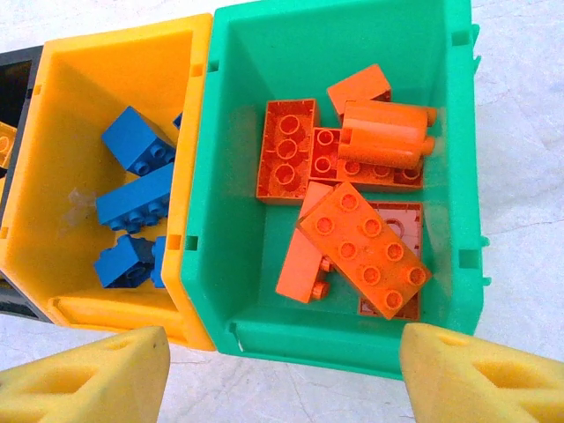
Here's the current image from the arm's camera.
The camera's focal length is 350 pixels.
How far is the green bin @ [238, 132] from where the picture was taken?
I'd say 191mm.
What's the extra depth of pixel [19, 209] beyond pixel [395, 114]?
My estimate is 34mm.
how far is the green bin @ [238, 132] from pixel [395, 114] in real life
Somewhere around 82mm.
